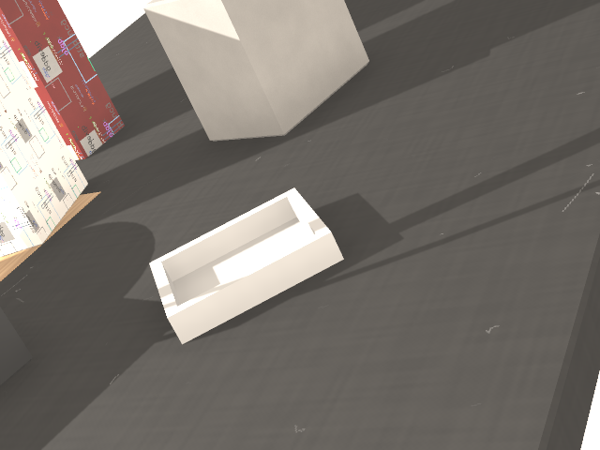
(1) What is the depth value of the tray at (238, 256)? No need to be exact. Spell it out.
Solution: Six hundred three millimetres
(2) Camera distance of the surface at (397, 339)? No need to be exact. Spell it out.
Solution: Four hundred sixty-five millimetres
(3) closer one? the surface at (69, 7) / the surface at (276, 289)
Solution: The surface at (276, 289)
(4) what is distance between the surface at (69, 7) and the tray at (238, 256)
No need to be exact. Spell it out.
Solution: Three thousand eight hundred twenty millimetres
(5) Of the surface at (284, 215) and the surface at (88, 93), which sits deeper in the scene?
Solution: The surface at (88, 93)
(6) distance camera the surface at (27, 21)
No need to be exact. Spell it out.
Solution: Eight hundred seventy-nine millimetres
